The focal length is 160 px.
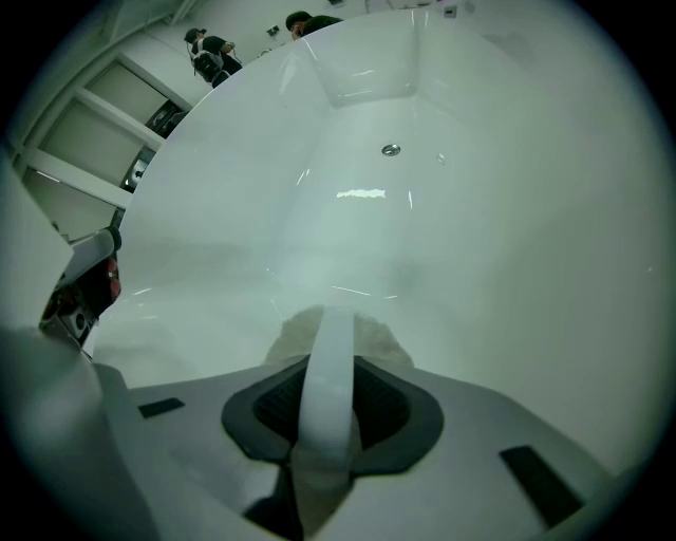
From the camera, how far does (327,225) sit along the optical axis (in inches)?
18.99

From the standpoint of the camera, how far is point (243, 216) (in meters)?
0.45

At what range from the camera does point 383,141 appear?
48.4 cm

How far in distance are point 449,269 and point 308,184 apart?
553 millimetres

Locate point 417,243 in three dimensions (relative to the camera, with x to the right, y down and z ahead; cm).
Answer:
(20.0, -8.6, 37.6)

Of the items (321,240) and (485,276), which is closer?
(485,276)

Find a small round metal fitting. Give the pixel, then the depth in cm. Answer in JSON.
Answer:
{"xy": [391, 149], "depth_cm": 46.4}

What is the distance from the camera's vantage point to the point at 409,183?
416 mm

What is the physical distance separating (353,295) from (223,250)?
403mm

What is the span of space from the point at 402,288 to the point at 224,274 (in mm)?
498

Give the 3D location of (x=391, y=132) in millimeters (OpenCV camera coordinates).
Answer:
(206, -566, 481)

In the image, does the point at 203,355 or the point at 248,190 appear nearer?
the point at 203,355

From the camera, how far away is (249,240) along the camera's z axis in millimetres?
479

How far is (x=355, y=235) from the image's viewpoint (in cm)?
44.3

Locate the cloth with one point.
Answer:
(375,336)

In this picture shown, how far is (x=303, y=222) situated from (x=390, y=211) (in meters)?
0.28

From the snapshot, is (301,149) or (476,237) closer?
(476,237)

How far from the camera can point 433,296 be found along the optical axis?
342 mm

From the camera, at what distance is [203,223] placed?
1.169 ft
